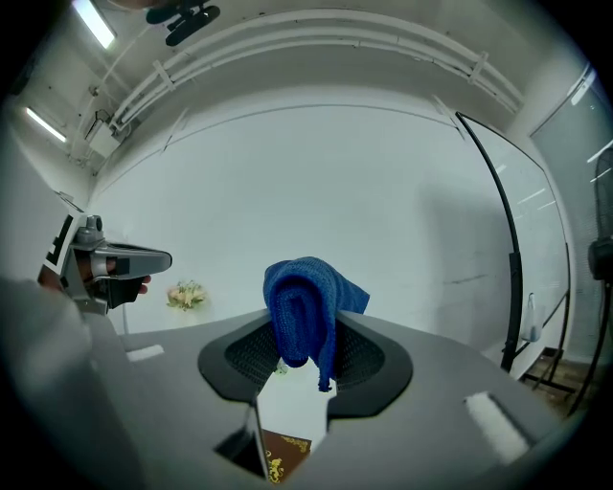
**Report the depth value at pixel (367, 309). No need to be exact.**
approx. 47cm

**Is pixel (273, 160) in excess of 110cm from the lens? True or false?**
false

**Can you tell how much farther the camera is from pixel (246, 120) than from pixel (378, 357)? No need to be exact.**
approx. 71cm

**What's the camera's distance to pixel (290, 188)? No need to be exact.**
approx. 61cm

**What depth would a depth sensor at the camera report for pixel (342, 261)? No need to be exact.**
approx. 52cm

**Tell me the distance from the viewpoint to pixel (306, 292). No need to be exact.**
approx. 9cm

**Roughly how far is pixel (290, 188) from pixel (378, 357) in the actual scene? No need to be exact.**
approx. 63cm

